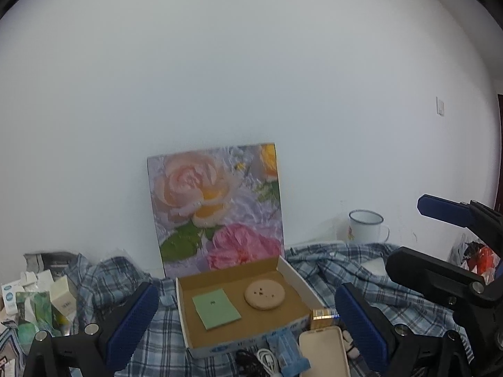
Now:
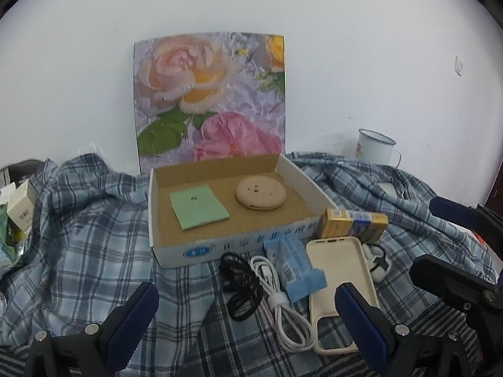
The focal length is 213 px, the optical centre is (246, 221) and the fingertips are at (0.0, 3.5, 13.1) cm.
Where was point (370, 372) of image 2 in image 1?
out of view
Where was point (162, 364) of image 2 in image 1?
out of view
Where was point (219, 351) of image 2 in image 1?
out of view
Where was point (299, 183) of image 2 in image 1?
[295, 282]
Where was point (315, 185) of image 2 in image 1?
[307, 285]
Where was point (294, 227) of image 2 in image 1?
[289, 325]
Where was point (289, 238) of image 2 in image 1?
[284, 335]
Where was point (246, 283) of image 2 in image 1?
[254, 369]
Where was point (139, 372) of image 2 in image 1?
out of view
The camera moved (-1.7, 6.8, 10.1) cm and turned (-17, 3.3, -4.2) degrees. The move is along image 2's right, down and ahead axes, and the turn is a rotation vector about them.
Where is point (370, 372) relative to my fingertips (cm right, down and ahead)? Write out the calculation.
Match in image 1: out of view, so can't triangulate
Depth ≈ 13.1 cm
Right of the camera ≈ 11.2 cm
Down from the camera ≈ 13.7 cm
From the fingertips = (right, down, depth) - fingertips = (11.2, 13.7, 13.1) - (0.0, 3.5, 13.1) = (11.2, 10.2, 0.0) cm
Between the fingers? no
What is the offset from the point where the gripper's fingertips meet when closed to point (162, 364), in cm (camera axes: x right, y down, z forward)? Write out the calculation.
Match in image 1: out of view, so can't triangulate
Depth ≈ 13.7 cm
Right of the camera ≈ -6.9 cm
Down from the camera ≈ 11.8 cm
From the fingertips = (right, down, depth) - fingertips = (-6.9, 11.8, 13.7) - (0.0, 3.5, 13.1) = (-6.9, 8.3, 0.6) cm
Between the fingers? no
